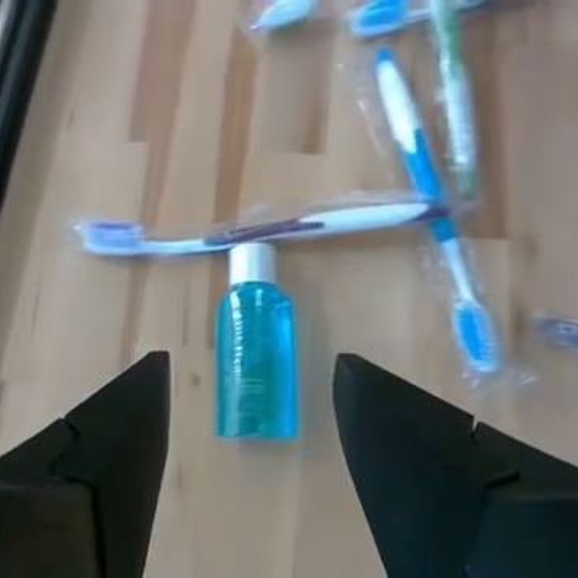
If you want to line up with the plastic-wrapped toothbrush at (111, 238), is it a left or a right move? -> For alignment with the plastic-wrapped toothbrush at (111, 238), the direction of travel is left.
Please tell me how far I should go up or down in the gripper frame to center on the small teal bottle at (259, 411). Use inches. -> In the gripper frame, the vertical correction needed to align with the small teal bottle is 2.8in down.
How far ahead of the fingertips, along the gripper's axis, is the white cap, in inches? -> Moving straight along its axis, the tool tip reaches the level of the white cap after 5.8in.
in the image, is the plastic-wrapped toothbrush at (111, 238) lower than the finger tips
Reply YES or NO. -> NO.
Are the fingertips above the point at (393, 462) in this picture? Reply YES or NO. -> YES.
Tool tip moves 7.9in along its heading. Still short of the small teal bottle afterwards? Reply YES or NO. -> NO
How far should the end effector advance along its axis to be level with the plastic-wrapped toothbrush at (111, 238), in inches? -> Moving straight along its axis, the tool tip reaches the level of the plastic-wrapped toothbrush at (111, 238) after 6.7in.
